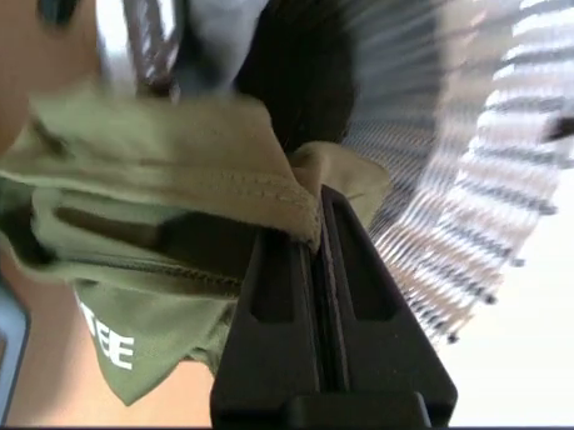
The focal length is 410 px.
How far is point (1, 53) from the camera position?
18.99 inches

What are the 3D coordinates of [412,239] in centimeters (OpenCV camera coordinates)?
(13.1, 2.6, 42.6)

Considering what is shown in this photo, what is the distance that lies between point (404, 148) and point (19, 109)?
0.483 m

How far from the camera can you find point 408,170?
45.5 centimetres

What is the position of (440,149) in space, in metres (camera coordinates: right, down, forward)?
(0.160, -0.068, 0.424)

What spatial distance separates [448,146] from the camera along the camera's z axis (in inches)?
16.43

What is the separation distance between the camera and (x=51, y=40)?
495 mm

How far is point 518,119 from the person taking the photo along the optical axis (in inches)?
14.10

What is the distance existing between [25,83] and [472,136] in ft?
1.745

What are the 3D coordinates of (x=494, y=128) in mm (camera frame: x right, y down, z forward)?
(192, -80, 377)

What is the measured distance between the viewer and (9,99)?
49.8 cm

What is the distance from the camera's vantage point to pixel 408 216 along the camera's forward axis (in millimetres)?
436

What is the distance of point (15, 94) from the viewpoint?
1.639 ft

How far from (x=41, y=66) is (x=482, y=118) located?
520 mm

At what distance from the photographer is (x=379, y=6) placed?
430 millimetres
